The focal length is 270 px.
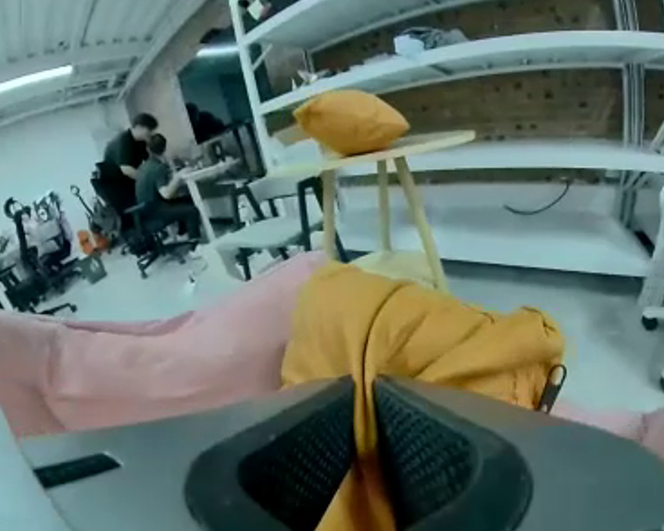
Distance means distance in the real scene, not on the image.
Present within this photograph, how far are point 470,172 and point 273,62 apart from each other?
5.852ft

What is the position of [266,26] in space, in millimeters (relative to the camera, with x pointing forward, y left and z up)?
(1141, 386, 1246)

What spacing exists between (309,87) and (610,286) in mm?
1718

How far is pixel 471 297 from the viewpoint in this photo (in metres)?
1.118

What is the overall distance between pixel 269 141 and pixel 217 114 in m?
0.867

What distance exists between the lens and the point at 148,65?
316.2cm

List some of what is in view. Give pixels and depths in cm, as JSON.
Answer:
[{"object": "cushion", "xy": [352, 121], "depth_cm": 43.5}]

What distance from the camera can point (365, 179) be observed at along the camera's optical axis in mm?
2005

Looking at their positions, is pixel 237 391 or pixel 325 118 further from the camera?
pixel 325 118

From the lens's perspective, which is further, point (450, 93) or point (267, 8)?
point (450, 93)

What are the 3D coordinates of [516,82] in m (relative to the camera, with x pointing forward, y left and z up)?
(1.094, -0.988, 1.004)

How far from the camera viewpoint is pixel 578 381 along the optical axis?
61.7 cm

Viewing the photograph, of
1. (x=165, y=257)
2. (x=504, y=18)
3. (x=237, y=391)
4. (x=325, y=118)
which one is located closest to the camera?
(x=237, y=391)

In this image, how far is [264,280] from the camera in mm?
370

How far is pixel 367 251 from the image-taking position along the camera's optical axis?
1509mm

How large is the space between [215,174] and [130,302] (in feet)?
4.600

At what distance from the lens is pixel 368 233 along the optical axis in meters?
1.613

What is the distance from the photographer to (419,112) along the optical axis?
1513mm
